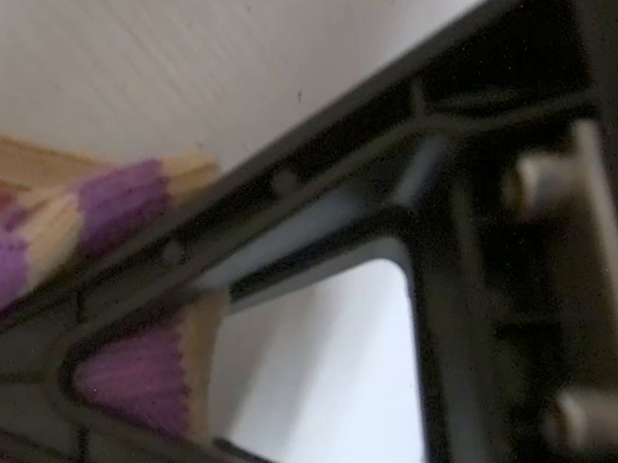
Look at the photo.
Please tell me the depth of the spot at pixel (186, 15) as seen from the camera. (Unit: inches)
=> 5.3 in
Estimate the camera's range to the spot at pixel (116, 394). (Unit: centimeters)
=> 7.3 cm
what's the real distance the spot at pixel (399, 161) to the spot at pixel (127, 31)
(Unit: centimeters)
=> 7.3 cm
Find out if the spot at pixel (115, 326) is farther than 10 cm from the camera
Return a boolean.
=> false
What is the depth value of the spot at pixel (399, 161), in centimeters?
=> 7.3 cm
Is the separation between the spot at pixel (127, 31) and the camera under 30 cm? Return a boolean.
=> true
